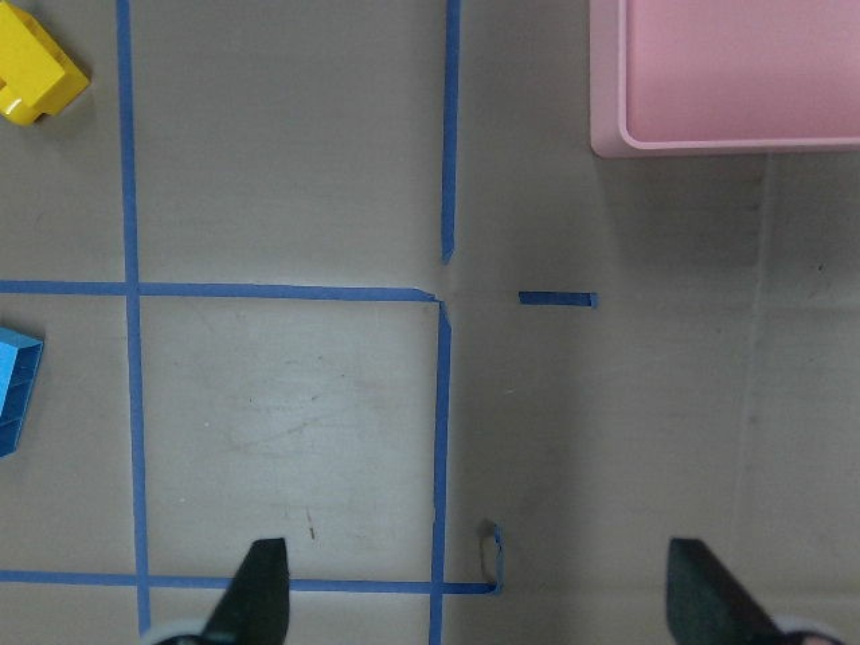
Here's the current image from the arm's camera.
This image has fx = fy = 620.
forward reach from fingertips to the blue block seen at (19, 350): 29 cm
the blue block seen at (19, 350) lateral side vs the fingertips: Left
